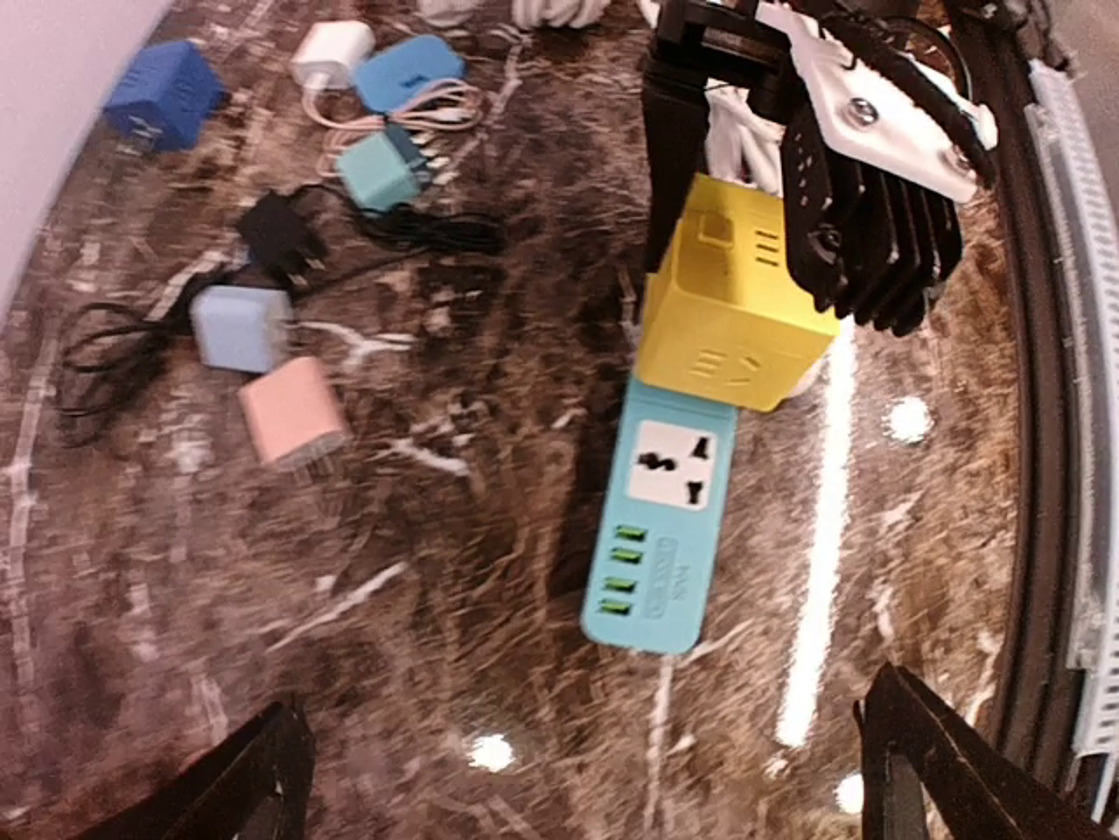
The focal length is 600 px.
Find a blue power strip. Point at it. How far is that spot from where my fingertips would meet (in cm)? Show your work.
Where the fingertips would meet: at (559, 741), depth ≈ 9.2 cm
Blue power strip: at (670, 473), depth ≈ 24.5 cm
Forward = object depth − fingertip depth = 24.5 − 9.2 = 15.3 cm
Right of the fingertips ≈ 4.9 cm
Down from the fingertips ≈ -3.3 cm
Straight-line distance = √(forward² + right² + down²) = √(15.3² + 4.9² + (-3.3)²) = 16.4 cm
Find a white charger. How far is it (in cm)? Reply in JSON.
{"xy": [333, 51], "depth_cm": 32.6}
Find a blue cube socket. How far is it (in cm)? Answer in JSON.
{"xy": [161, 104], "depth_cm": 30.3}
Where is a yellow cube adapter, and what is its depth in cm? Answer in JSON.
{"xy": [731, 333], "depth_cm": 18.9}
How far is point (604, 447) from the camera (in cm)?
28.3
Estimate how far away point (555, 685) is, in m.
0.259
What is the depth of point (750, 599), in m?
0.262
